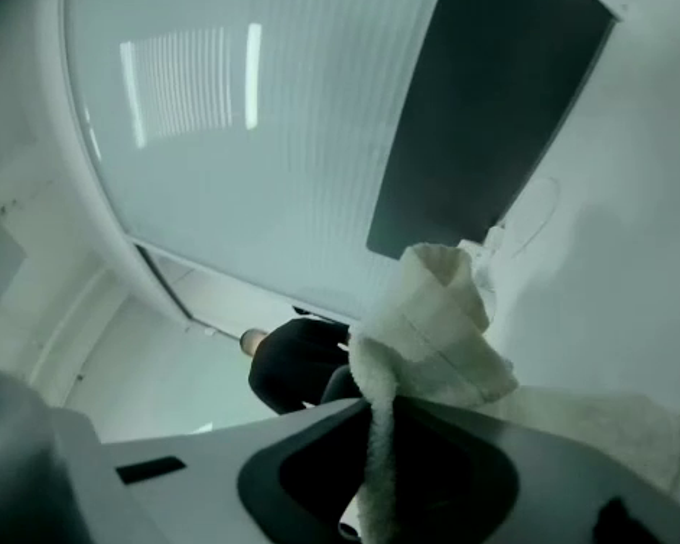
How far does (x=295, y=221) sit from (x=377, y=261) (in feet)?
0.804

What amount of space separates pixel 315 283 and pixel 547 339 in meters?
0.642

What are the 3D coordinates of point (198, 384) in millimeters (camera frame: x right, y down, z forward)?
(-1069, 789, 1387)

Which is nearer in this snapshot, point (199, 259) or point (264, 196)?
point (264, 196)

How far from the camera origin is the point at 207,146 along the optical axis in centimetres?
50.2

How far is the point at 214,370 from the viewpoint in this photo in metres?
1.446

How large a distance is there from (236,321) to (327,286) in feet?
3.764

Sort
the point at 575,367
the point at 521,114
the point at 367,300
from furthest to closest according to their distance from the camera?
1. the point at 367,300
2. the point at 521,114
3. the point at 575,367

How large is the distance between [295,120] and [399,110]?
0.677 feet

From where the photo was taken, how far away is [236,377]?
4.666 feet

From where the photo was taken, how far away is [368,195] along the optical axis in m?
0.470

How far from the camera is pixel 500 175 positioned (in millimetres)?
295

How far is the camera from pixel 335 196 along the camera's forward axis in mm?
500

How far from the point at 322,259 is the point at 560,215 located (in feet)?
1.838

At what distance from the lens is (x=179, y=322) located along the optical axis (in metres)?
1.625

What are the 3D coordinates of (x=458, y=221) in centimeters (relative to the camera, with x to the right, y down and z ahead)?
(22.6, -10.3, 38.0)

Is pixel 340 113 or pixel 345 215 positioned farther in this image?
pixel 345 215

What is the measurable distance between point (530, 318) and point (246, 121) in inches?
25.07

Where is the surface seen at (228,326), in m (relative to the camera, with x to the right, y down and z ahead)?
(-0.858, 0.401, 1.592)

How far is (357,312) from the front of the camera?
0.763 m

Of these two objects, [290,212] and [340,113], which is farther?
[290,212]

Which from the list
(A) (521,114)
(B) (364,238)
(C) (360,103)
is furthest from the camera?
(B) (364,238)

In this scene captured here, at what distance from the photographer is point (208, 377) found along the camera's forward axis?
1418mm
